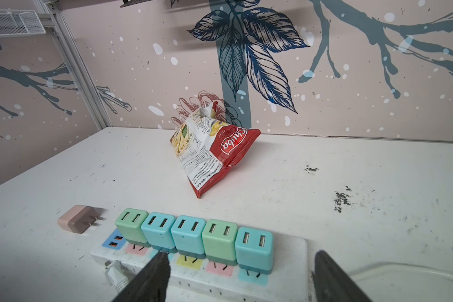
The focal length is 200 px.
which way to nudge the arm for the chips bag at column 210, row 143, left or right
left

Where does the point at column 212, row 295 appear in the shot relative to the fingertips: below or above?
below

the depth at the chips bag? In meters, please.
0.442

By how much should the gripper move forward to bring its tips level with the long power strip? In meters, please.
0.061

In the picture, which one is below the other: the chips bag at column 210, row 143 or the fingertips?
the fingertips

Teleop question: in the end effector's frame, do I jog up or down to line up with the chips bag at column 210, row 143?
down

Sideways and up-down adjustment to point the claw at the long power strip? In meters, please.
right by 0.044 and down by 0.138

